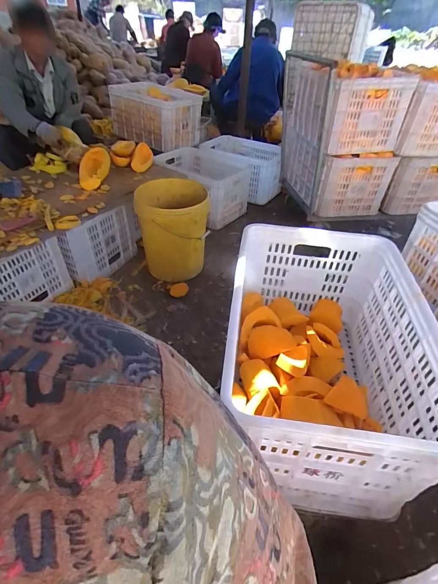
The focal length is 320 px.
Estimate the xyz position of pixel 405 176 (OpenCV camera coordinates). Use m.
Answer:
(0.882, -0.548, 1.514)

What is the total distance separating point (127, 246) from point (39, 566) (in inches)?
58.72

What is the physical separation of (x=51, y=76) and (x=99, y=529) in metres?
2.108

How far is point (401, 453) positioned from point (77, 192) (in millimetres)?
1436

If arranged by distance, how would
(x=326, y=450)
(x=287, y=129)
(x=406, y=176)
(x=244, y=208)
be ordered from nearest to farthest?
(x=326, y=450) → (x=406, y=176) → (x=287, y=129) → (x=244, y=208)

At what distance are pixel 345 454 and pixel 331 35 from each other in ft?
6.441

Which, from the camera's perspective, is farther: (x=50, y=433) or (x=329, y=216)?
(x=329, y=216)

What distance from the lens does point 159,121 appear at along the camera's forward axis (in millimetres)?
1829

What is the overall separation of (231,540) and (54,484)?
8.7 cm

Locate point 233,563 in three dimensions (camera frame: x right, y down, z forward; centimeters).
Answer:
(0.7, 13.0, 15.3)

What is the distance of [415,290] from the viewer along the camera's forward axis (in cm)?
62.6

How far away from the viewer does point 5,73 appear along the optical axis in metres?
1.429

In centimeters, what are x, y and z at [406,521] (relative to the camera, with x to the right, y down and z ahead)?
(47.5, 58.3, 81.2)

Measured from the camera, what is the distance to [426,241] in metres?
0.913

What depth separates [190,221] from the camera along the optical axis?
1316 millimetres

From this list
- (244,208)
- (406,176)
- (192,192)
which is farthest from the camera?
(244,208)

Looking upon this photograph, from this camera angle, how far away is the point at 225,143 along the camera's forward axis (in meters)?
2.244

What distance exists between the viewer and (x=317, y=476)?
1.730ft

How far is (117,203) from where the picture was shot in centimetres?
140.5

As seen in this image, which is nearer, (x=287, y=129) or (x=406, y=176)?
(x=406, y=176)

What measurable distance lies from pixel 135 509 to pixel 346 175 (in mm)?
1605

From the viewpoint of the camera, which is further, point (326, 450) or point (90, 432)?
point (326, 450)

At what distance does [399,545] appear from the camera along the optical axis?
773 millimetres
